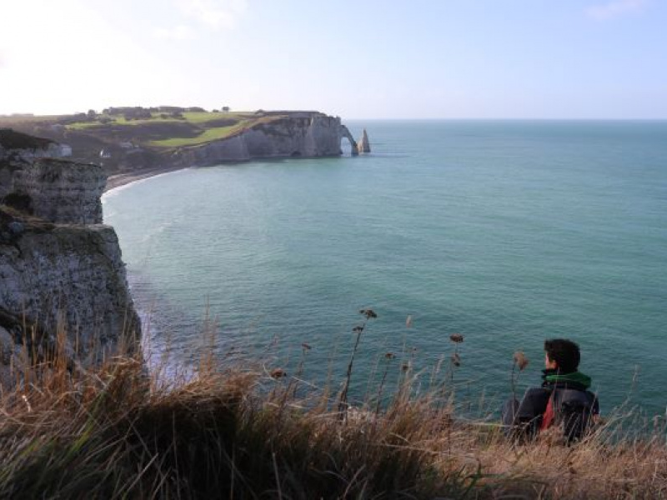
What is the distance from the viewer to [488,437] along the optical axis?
600 centimetres

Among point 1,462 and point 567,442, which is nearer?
point 1,462

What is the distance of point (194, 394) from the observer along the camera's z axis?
3542 millimetres

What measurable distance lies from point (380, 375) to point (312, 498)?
20.6 m

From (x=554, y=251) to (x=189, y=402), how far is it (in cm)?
4907

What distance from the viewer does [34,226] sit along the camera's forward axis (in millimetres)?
16685

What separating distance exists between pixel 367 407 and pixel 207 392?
1160 mm

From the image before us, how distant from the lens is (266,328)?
2998 cm

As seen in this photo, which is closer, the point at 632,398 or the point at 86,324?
the point at 86,324

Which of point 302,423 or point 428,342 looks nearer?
point 302,423

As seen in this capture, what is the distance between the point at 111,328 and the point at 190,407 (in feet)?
50.8

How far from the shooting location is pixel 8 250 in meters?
15.6

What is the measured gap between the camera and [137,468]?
3.27 m

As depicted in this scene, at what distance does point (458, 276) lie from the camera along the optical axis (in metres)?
40.8

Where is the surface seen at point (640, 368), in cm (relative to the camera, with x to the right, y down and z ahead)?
(1395, 540, 2649)

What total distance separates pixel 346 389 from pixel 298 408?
343mm

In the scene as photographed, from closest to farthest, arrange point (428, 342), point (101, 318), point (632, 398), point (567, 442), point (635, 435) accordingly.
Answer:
point (567, 442) < point (635, 435) < point (101, 318) < point (632, 398) < point (428, 342)

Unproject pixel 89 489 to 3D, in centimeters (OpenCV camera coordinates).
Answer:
(-121, 119, 288)

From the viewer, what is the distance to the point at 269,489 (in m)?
3.23

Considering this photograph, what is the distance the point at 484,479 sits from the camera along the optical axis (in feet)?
12.1

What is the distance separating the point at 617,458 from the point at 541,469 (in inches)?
41.4

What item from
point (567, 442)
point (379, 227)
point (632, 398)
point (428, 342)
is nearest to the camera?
point (567, 442)

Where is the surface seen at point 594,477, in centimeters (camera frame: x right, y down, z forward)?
(176, 153, 394)
